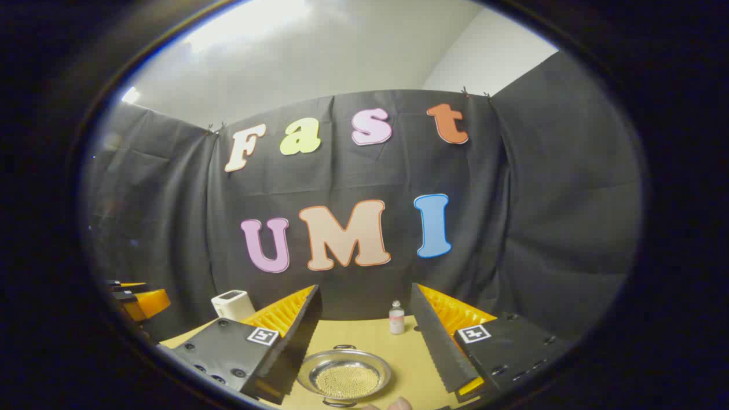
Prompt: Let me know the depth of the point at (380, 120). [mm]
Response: 875

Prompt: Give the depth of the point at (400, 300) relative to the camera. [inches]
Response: 29.8

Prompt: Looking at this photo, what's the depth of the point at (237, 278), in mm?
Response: 740

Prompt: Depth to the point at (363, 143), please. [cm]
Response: 85.2

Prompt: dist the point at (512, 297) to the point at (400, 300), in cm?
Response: 61.1

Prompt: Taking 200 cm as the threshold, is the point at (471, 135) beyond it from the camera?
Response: No.

